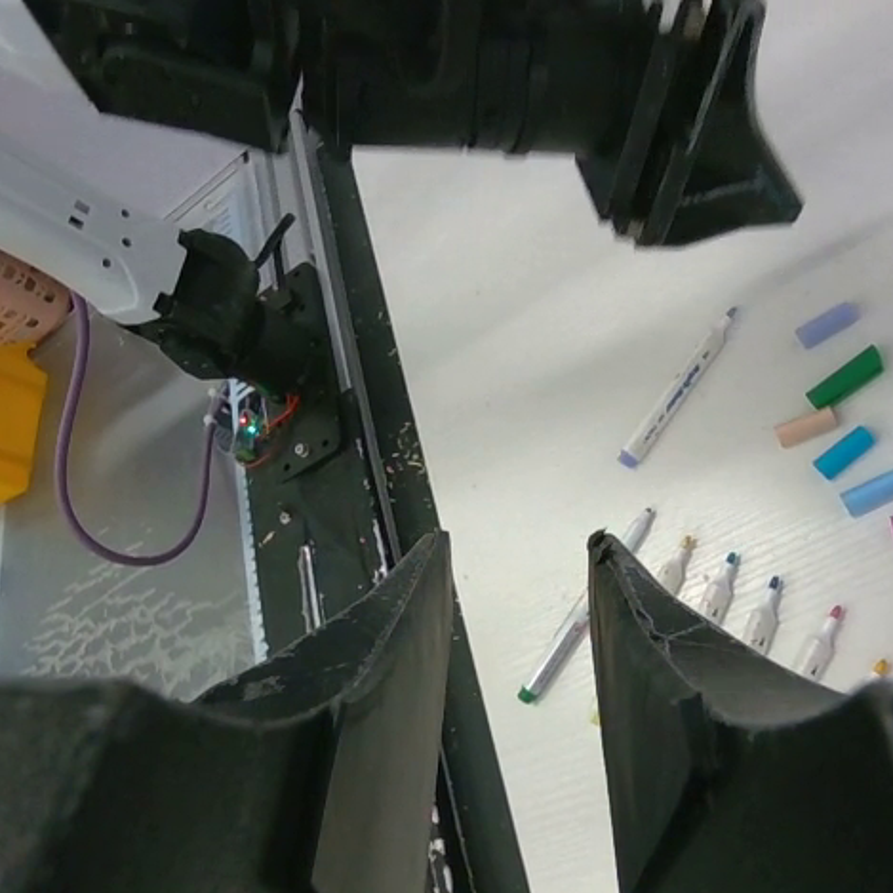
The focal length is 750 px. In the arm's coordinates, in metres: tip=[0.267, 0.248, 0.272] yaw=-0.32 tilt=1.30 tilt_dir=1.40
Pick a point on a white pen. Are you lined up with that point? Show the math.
White pen: pixel (705, 353)
Where the gripper would land if lowered straight down: (776, 666)
Offset right in the picture: about -0.018 m
Offset up in the picture: about 0.178 m
Picture right, in the arm's axes = (cos(yaw), sin(yaw)) = (cos(-0.32), sin(-0.32)) = (0.949, -0.315)
Picture up, in the arm's axes = (-sin(yaw), cos(yaw)) = (0.315, 0.949)
Move = offset right * picture right + offset up * picture up = -0.018 * (0.949, -0.315) + 0.178 * (0.315, 0.949) = (0.039, 0.175) m
Goal = tip + move = (0.267, 0.248) + (0.039, 0.175) = (0.306, 0.423) m
Distance to move = sqrt(0.039^2 + 0.175^2) = 0.179 m
Lined up (within 0.02 m)? 0.179 >= 0.02, so no
